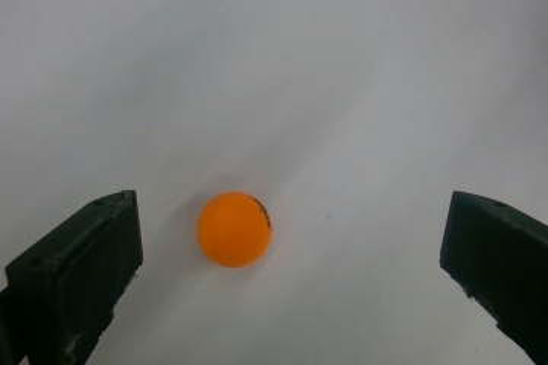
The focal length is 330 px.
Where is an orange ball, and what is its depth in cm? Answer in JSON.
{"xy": [233, 228], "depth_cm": 16.6}
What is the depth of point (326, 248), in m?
0.21
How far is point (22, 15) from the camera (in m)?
0.20
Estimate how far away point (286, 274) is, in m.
0.20
